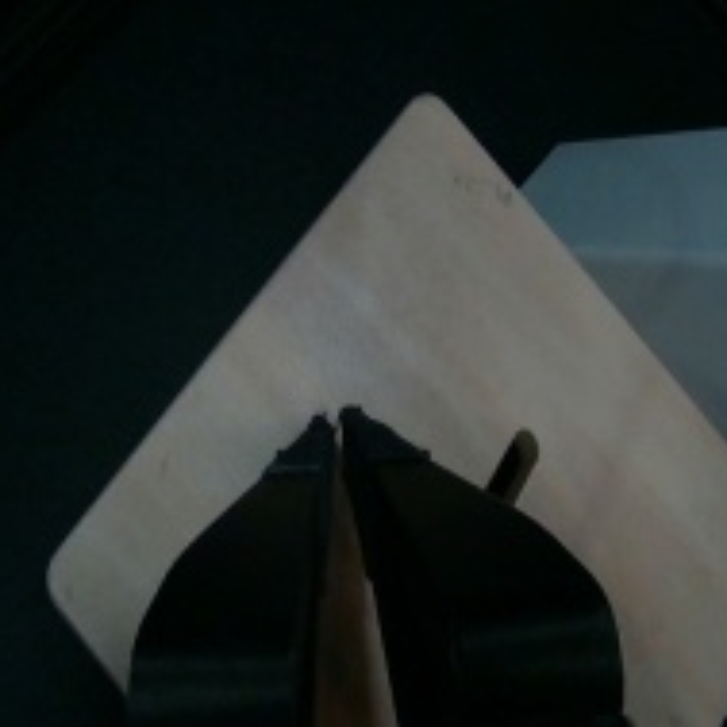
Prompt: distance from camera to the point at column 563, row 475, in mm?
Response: 155 millimetres.

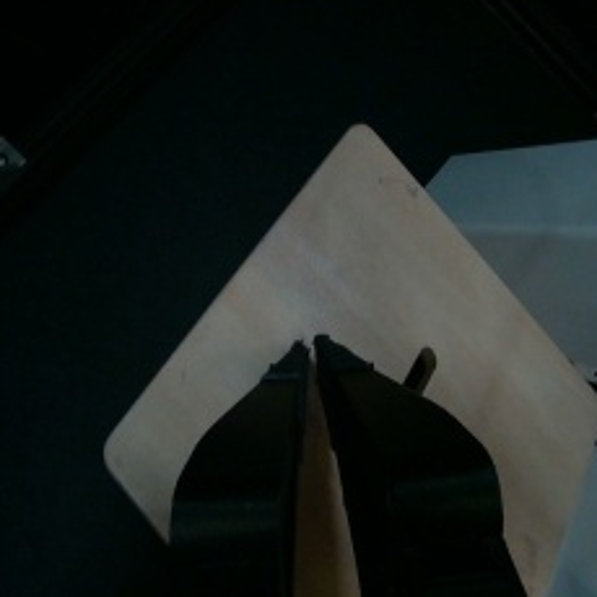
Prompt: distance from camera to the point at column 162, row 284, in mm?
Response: 262 millimetres.

